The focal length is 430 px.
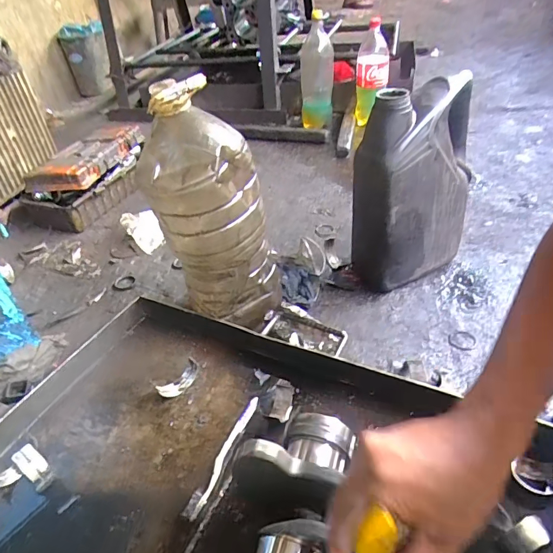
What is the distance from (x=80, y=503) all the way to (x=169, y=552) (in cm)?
14.2

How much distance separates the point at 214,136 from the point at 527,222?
74.4 centimetres

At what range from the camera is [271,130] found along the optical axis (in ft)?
4.866

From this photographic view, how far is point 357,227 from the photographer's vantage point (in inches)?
30.37

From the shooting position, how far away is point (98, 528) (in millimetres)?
519

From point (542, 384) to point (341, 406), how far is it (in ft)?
1.147

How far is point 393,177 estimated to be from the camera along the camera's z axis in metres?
0.668

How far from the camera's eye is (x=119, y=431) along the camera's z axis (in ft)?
2.030

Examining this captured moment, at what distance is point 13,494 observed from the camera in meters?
0.572

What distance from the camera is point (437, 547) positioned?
0.844ft

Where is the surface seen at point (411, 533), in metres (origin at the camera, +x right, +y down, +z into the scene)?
(0.082, 0.157, 0.263)

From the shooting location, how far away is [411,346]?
708 millimetres

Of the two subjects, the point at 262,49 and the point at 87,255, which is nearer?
the point at 87,255

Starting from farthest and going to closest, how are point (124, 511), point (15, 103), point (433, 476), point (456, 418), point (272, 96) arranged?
point (272, 96)
point (15, 103)
point (124, 511)
point (456, 418)
point (433, 476)

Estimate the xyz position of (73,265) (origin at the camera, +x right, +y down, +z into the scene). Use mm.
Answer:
(-469, -26, 997)

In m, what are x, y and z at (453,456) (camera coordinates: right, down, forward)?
(0.110, 0.112, 0.267)

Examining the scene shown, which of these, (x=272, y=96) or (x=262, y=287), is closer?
(x=262, y=287)

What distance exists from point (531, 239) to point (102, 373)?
34.33 inches

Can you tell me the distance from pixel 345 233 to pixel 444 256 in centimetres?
23.9

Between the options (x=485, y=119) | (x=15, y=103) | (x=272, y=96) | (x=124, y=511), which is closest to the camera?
(x=124, y=511)

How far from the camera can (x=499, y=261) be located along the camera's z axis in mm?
855

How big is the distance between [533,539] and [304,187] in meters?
0.928

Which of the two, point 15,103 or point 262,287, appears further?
point 15,103
